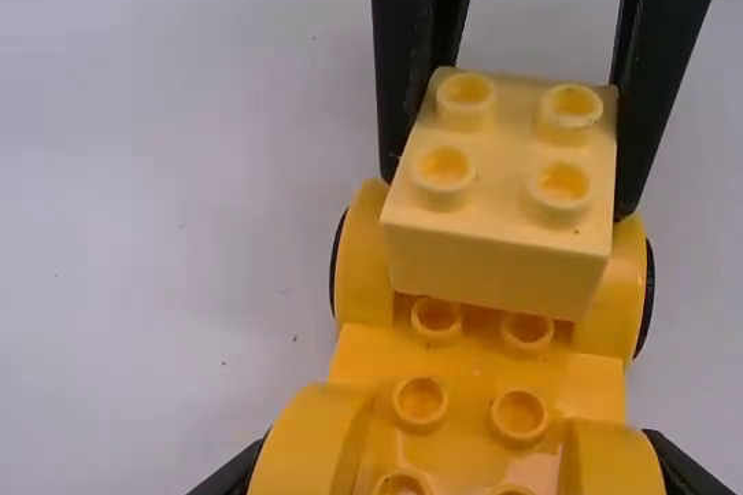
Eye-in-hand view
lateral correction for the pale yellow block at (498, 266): 0.7 centimeters right
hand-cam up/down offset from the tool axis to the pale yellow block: 3.9 centimeters up
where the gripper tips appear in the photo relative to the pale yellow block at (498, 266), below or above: below
